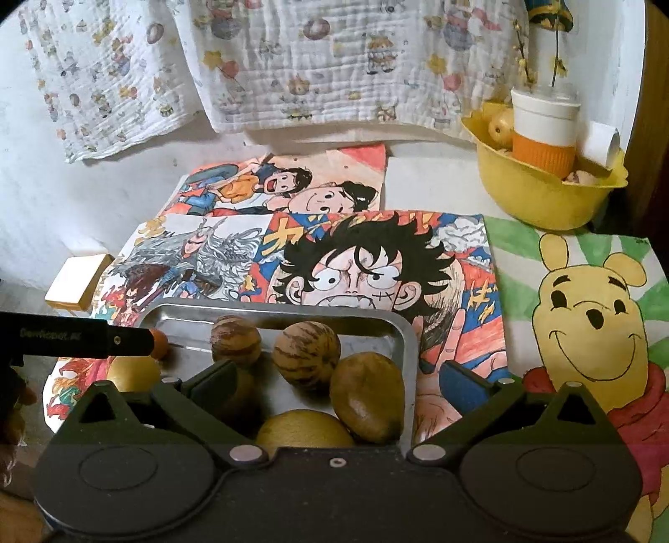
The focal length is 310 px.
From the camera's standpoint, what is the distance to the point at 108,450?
0.149ft

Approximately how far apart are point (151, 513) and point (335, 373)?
18.0 centimetres

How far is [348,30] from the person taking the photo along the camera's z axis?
0.299 metres

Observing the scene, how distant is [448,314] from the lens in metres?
0.267

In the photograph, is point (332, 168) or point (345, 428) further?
point (332, 168)

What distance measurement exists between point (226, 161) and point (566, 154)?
543mm

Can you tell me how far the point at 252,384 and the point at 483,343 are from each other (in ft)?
0.611

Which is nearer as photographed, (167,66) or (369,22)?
(369,22)

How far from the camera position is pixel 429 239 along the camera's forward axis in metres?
0.330

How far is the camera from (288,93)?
38.1 cm

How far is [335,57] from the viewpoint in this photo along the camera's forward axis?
33.2 cm

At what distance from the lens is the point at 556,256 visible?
29.0cm

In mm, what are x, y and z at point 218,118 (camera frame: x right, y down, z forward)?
(-176, -248, 386)

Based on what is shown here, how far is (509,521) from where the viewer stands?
0.110ft

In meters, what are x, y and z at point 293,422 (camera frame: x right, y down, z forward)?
(-0.028, 0.084, 0.182)

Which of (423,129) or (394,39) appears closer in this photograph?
(394,39)

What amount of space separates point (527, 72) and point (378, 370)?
32.7 cm
